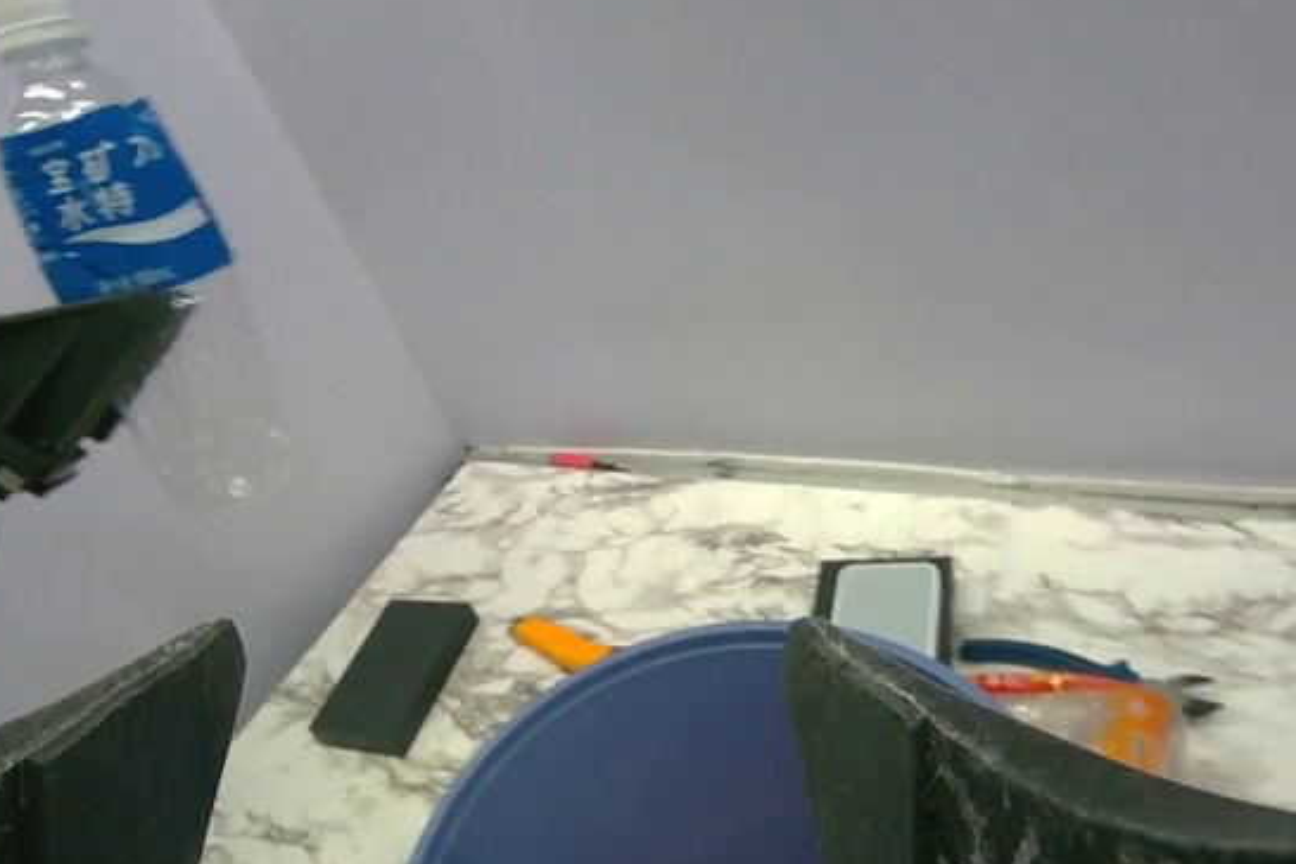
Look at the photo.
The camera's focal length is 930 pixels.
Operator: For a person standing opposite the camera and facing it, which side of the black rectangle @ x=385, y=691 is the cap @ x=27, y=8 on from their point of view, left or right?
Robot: right
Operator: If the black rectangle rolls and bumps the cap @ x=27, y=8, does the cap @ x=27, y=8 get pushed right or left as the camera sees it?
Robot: left
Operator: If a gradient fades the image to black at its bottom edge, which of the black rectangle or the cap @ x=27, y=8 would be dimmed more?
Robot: the black rectangle
